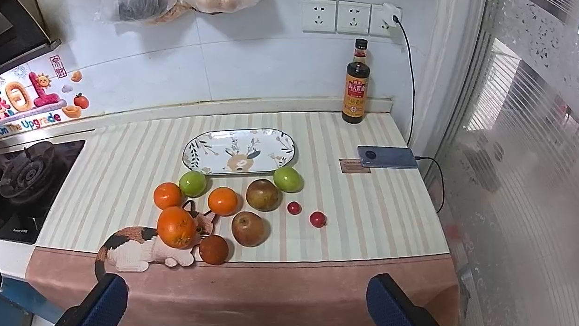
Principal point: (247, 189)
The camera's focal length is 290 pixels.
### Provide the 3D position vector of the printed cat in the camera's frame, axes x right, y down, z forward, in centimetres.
(-24.9, 12.1, 57.8)

